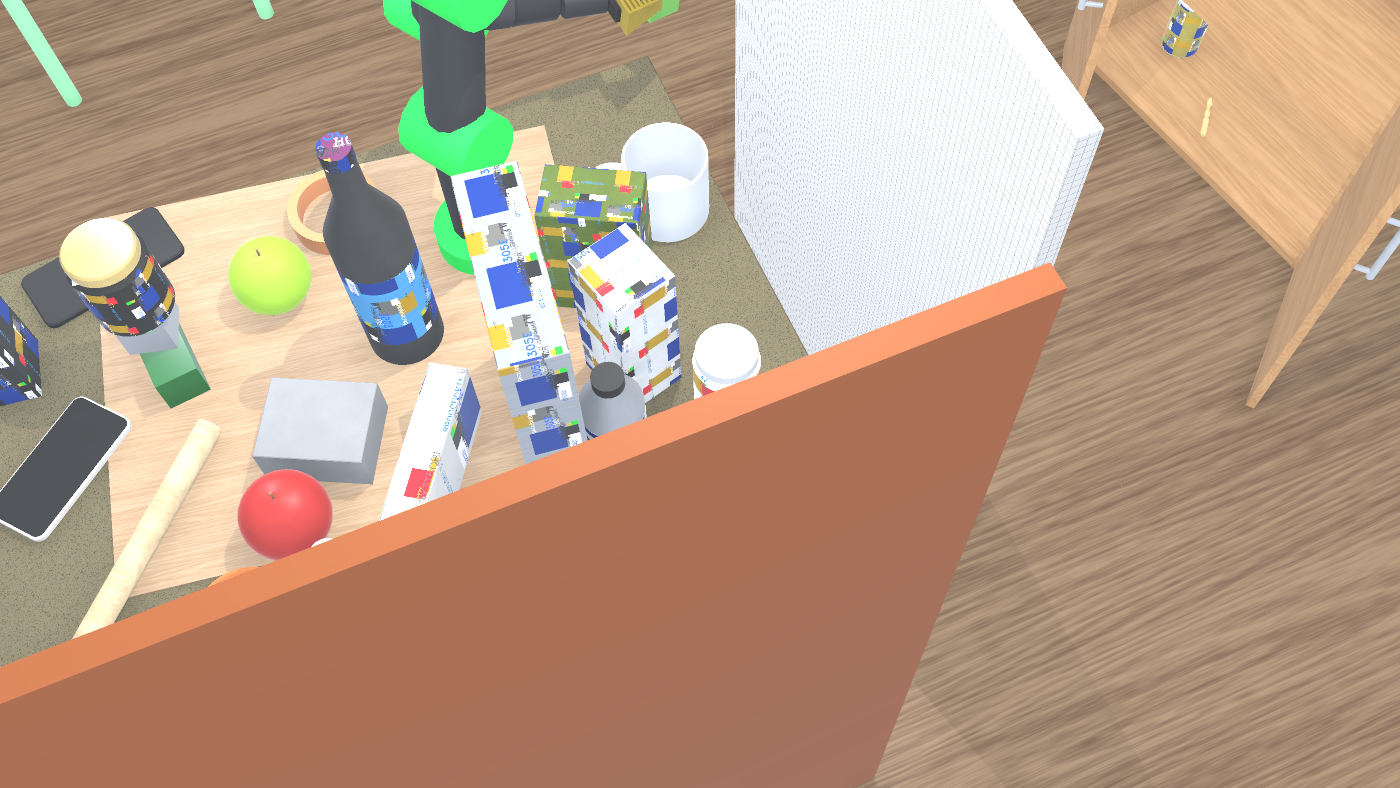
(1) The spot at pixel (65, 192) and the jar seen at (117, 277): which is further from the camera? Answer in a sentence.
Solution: Seen from the camera, of the spot at pixel (65, 192) and the jar seen at (117, 277) the further one is the spot at pixel (65, 192).
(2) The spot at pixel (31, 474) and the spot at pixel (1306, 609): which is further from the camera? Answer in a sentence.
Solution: Seen from the camera, of the spot at pixel (31, 474) and the spot at pixel (1306, 609) the further one is the spot at pixel (1306, 609).
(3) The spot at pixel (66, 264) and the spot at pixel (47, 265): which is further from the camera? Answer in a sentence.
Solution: Seen from the camera, of the spot at pixel (66, 264) and the spot at pixel (47, 265) the further one is the spot at pixel (47, 265).
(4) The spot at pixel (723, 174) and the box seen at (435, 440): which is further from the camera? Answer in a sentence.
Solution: Seen from the camera, of the spot at pixel (723, 174) and the box seen at (435, 440) the further one is the spot at pixel (723, 174).
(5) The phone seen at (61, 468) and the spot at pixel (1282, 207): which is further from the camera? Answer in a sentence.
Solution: Seen from the camera, of the phone seen at (61, 468) and the spot at pixel (1282, 207) the further one is the spot at pixel (1282, 207).
